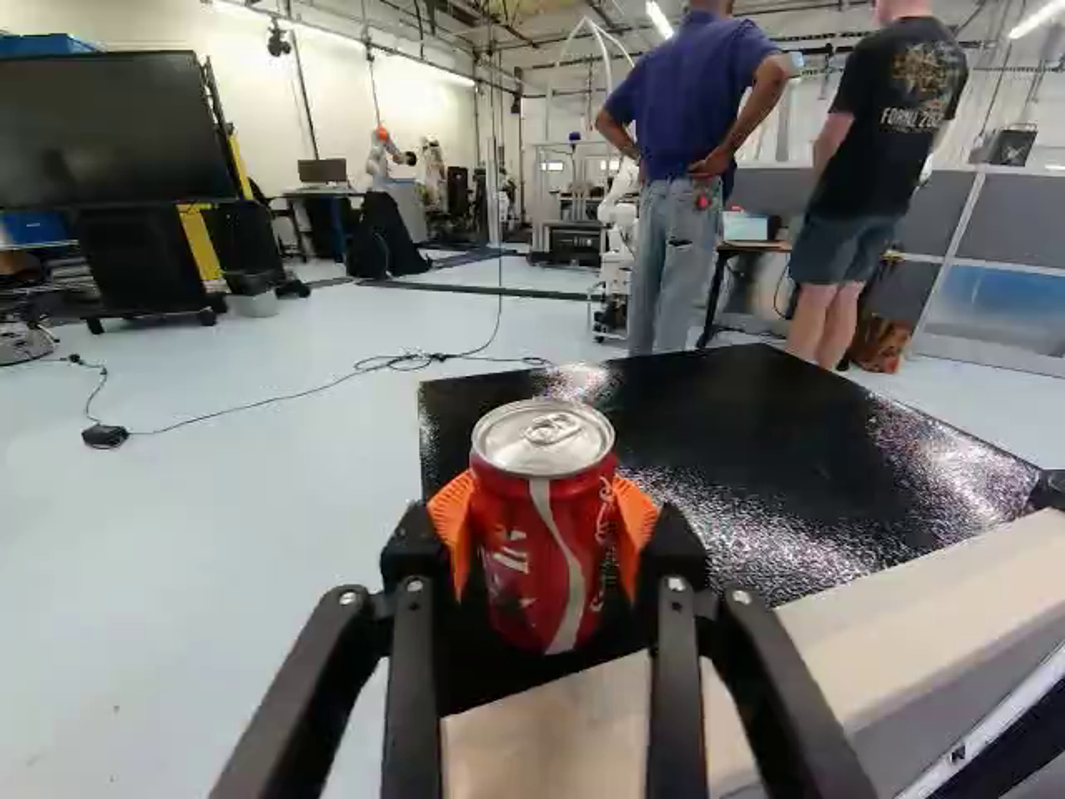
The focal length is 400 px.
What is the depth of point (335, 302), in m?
4.096
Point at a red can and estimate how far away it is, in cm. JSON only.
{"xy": [546, 528], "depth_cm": 15.7}
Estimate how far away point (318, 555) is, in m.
1.232
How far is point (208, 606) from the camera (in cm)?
106.4
